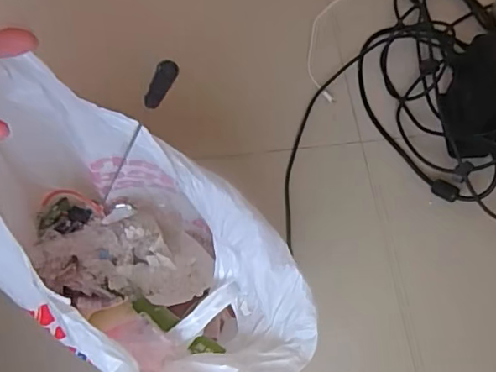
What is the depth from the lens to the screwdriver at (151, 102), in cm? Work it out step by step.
Edges: (172, 60), (102, 202)
Real span parallel to the image plane ≈ 11.8 cm
Span in the image = √((172 - 102)² + (202 - 60)²) = 158 px
Focal length ≈ 490 px
Distance from the camera = focal length × real span / span in the image = 490 × 11.8 / 158 = 36.6 cm
